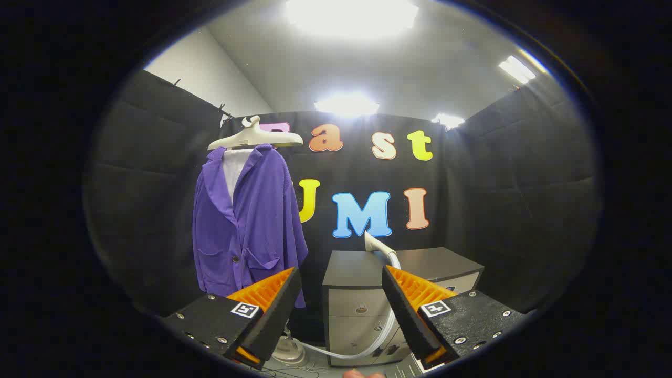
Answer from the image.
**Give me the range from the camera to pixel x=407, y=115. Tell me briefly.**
The camera is 3.034 meters from pixel x=407, y=115.

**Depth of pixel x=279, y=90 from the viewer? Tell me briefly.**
2.303 meters.

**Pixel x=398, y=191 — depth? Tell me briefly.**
1.059 meters from the camera.

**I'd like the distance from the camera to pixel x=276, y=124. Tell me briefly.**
1.050 meters.

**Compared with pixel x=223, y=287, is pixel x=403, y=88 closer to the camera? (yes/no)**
no

